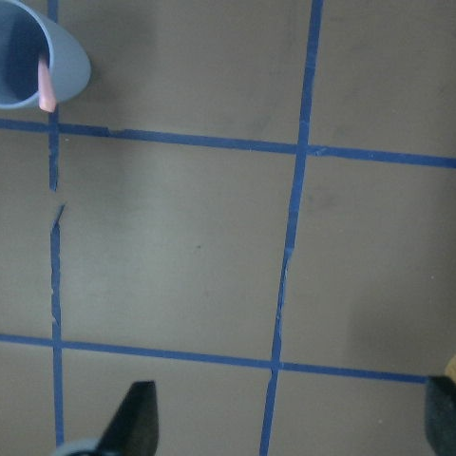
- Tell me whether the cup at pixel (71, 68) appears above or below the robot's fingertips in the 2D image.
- above
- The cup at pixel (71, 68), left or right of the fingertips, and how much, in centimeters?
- 16.4 cm left
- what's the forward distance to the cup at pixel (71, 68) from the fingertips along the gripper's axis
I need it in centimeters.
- 22.2 cm
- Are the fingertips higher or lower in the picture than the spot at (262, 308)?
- lower
